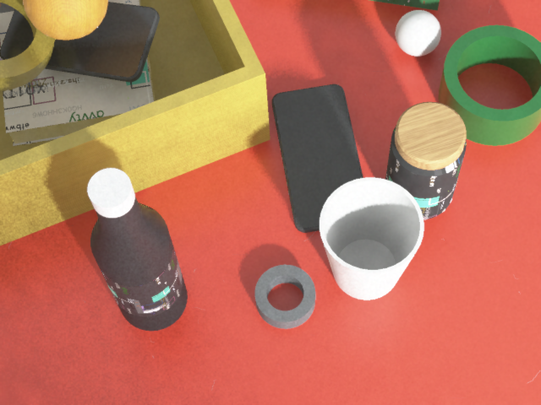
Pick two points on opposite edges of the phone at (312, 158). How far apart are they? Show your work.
Real span ≈ 6.8 cm
Edge pixels: (283, 164), (357, 150)
Apparent span = √((357 - 283)² + (164 - 150)²) = 75 px
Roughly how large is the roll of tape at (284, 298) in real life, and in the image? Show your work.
Real span ≈ 5.4 cm
Edge pixels: (284, 265), (284, 328)
Apparent span = 328 - 265 = 63 px
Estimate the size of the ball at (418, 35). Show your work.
Real span ≈ 4.2 cm
Edge pixels: (418, 10), (418, 56)
Apparent span = 56 - 10 = 46 px
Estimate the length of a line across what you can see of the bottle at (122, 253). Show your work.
Real span ≈ 5.8 cm
Edge pixels: (98, 265), (168, 232)
Apparent span = √((168 - 98)² + (265 - 232)²) = 77 px
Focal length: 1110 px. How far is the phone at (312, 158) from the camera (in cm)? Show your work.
Distance = focal length · real span / apparent span = 1110 · 6.8 / 75 = 100.6 cm
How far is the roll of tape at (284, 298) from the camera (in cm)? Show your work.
Distance = focal length · real span / apparent span = 1110 · 5.4 / 63 = 95.1 cm
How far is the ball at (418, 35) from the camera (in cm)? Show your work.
Distance = focal length · real span / apparent span = 1110 · 4.2 / 46 = 101.3 cm
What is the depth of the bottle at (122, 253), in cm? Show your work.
Distance = focal length · real span / apparent span = 1110 · 5.8 / 77 = 83.6 cm
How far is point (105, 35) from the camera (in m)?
1.00
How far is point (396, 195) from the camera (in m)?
0.91
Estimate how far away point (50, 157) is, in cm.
89.8
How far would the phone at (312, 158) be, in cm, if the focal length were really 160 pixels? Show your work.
Distance = focal length · real span / apparent span = 160 · 6.8 / 75 = 14.5 cm
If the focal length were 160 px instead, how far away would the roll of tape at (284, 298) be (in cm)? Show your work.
Distance = focal length · real span / apparent span = 160 · 5.4 / 63 = 13.7 cm
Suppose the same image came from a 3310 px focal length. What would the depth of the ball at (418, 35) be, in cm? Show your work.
Distance = focal length · real span / apparent span = 3310 · 4.2 / 46 = 302.2 cm
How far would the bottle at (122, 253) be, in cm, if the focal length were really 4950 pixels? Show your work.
Distance = focal length · real span / apparent span = 4950 · 5.8 / 77 = 372.9 cm
